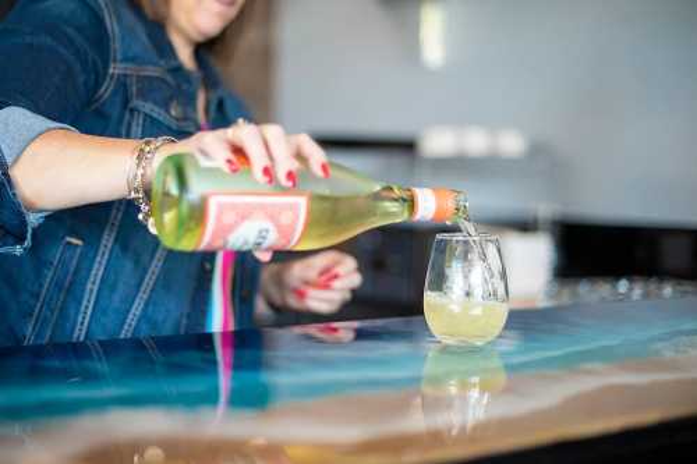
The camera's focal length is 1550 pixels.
I'm wondering whether the stemless wine glass at pixel column 466, row 289 is less wide than 0.03 meters. Write 1 for yes and 0 for no.
0

Where along the depth axis is the stemless wine glass at pixel column 466, row 289, counting from the camera in m?
1.50

How far is the stemless wine glass at pixel column 466, row 289 to the silver bracelet at pixel column 142, row 176 in m?
0.33

What's the depth of the silver bracelet at pixel column 142, row 176 in this frame in m?
1.45

Need to know how long the silver bracelet at pixel column 142, row 176 is before moving on. In m, please.
0.08

